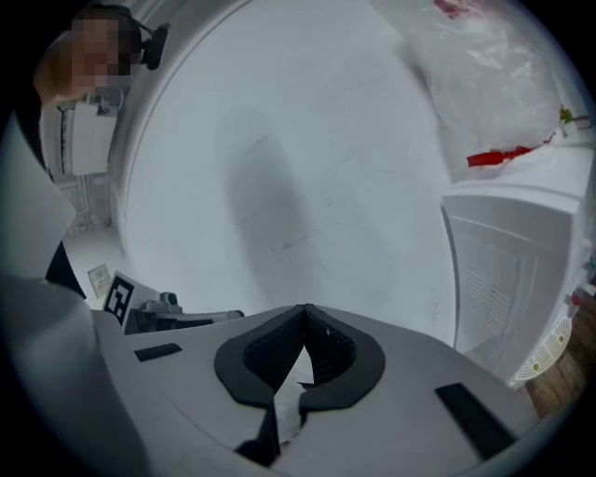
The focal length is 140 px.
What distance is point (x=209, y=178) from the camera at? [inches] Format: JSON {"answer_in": 16.8}
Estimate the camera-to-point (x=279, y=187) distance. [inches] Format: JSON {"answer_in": 14.3}
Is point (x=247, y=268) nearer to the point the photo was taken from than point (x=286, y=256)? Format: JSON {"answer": false}
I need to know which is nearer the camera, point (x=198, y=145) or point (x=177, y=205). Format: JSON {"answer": "point (x=198, y=145)"}
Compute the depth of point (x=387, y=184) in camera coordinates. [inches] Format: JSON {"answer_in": 11.2}
